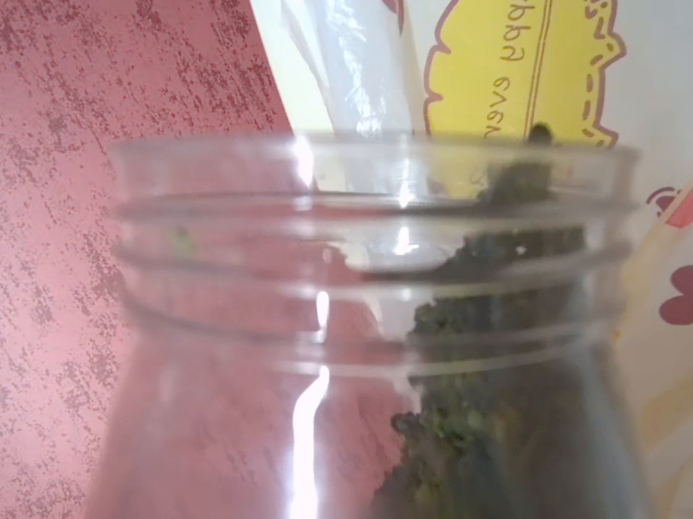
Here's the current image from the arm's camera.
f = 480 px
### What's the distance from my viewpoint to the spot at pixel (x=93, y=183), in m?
approx. 0.390 m

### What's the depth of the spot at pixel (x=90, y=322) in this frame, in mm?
approx. 391 mm

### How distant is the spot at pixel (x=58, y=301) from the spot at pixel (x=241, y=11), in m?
approx. 0.259 m

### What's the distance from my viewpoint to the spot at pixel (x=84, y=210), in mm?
approx. 389 mm

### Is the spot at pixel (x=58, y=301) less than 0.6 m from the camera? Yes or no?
yes

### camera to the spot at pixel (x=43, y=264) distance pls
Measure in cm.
approx. 38.1 cm

